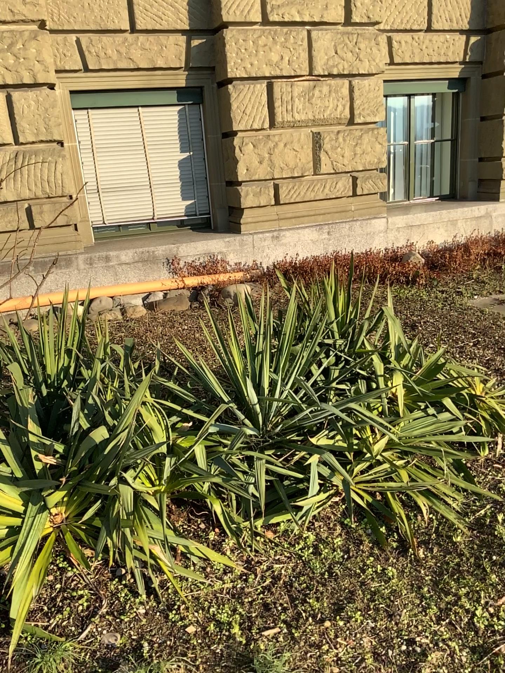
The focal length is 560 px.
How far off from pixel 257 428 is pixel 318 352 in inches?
18.3

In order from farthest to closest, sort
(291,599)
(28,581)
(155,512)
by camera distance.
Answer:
(155,512) > (291,599) > (28,581)

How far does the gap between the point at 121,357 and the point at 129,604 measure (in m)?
0.85

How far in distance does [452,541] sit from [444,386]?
3.01 feet

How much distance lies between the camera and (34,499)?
2.01m

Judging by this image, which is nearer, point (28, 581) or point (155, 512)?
point (28, 581)

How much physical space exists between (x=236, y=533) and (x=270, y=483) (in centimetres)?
31

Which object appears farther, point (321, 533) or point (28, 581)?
point (321, 533)

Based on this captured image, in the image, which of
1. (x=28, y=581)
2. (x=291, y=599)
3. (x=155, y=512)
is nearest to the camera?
(x=28, y=581)

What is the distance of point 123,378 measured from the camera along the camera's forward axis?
82.6 inches

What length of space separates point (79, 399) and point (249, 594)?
38.9 inches

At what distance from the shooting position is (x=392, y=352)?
2.61 metres

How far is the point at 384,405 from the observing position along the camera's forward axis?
2451 mm

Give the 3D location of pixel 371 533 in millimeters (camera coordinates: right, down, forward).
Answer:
(462, 792, 2156)

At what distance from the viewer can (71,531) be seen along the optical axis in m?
1.99

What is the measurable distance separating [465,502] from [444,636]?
64 cm

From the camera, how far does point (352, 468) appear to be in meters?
2.35

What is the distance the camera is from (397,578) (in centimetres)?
195

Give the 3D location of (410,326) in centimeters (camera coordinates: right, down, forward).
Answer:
(122, -2, 427)

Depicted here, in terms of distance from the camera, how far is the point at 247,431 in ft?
7.44

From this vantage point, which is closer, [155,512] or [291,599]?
[291,599]

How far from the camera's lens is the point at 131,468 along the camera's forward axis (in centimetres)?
213

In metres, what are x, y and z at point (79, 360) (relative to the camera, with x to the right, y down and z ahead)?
(-0.71, 0.13, 2.30)
